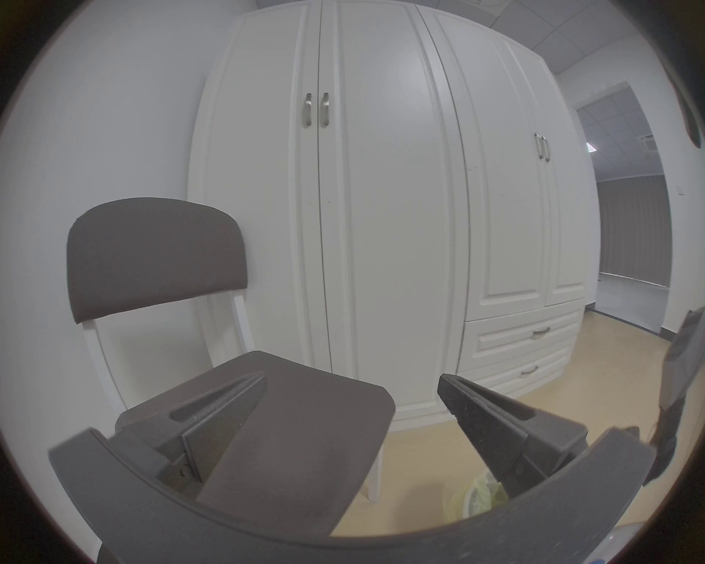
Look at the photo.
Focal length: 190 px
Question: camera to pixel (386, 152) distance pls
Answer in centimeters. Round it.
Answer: 42 cm.

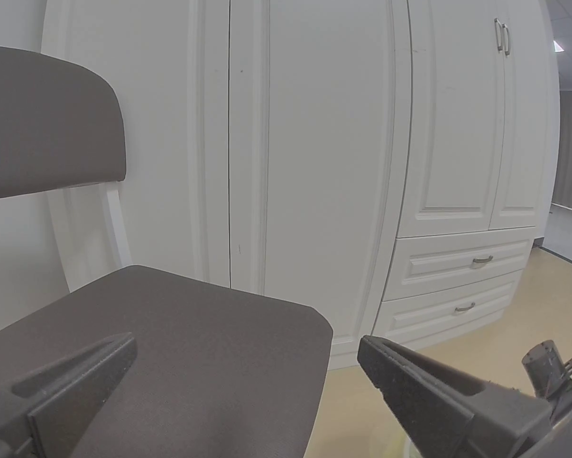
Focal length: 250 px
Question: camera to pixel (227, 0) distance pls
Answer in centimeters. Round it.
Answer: 34 cm.

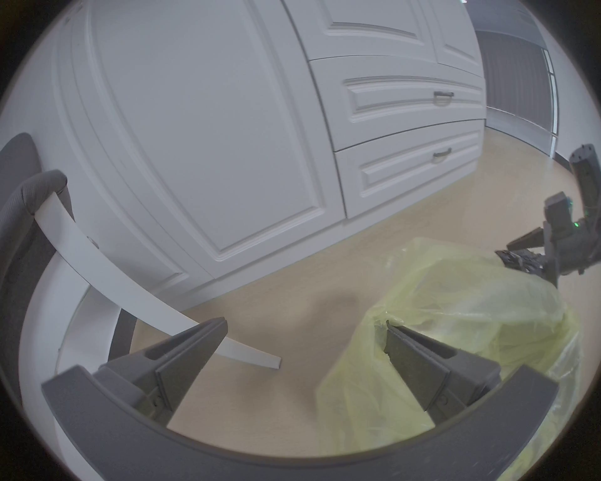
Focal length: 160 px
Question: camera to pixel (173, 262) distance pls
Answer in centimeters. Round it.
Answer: 34 cm.

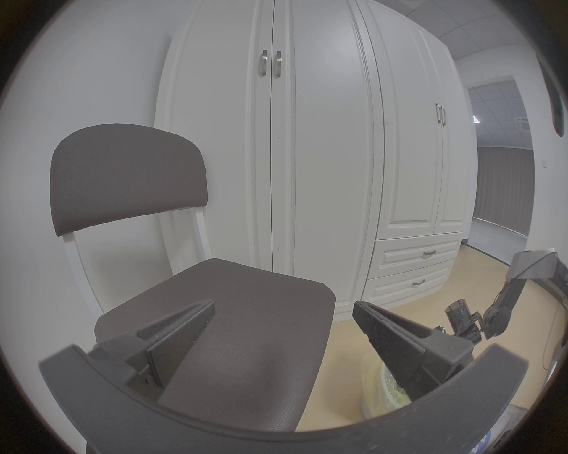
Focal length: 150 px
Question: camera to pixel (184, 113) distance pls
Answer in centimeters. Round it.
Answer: 36 cm.

